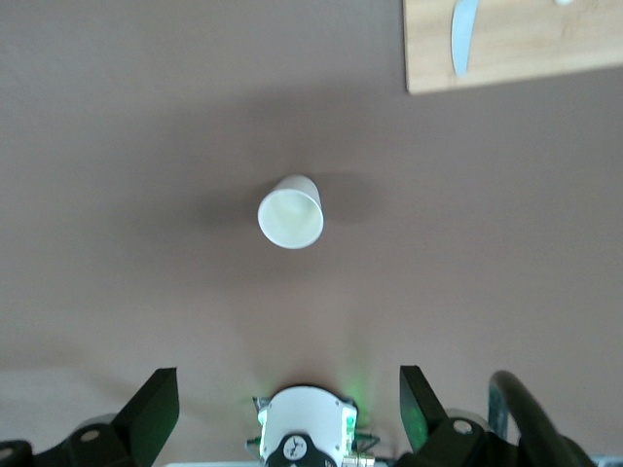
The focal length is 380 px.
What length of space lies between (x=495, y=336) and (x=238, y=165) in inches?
18.92

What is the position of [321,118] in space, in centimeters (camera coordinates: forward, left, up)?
(46.4, -1.0, 14.4)

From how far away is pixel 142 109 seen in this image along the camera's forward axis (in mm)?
475

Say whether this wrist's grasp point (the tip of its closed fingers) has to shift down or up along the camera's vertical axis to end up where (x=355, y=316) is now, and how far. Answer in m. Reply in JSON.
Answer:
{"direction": "down", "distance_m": 0.071}

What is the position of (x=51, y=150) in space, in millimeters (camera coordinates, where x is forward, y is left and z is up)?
(509, 358, 116)

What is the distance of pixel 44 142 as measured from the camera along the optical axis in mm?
505

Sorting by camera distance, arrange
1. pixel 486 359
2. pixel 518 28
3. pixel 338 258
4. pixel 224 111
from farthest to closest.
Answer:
pixel 486 359
pixel 338 258
pixel 224 111
pixel 518 28

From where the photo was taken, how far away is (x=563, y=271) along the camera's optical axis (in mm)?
539

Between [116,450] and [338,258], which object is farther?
[338,258]

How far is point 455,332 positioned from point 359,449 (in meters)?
0.319

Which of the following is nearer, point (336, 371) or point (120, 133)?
point (120, 133)

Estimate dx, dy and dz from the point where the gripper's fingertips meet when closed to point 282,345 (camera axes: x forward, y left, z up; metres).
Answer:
(0.481, 0.042, -0.130)

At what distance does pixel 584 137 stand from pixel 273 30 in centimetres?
39.2

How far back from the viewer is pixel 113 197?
535 mm

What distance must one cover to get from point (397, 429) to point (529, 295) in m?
0.368

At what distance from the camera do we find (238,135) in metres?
0.482

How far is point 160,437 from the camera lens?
0.132 meters

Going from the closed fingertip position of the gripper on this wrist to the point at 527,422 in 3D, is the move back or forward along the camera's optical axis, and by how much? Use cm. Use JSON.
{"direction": "back", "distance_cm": 6.6}

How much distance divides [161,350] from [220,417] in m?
0.196

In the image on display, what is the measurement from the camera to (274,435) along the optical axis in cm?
64.1

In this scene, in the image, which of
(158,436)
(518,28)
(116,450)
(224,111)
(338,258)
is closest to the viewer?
(116,450)

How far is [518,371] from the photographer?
634mm

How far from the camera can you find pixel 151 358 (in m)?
0.682

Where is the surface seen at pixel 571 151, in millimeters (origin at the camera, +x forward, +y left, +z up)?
(461, -319, 104)

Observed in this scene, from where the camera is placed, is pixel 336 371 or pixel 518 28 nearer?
pixel 518 28

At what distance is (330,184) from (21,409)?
31.95 inches

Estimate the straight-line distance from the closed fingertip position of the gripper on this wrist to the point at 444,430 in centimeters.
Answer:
7.6
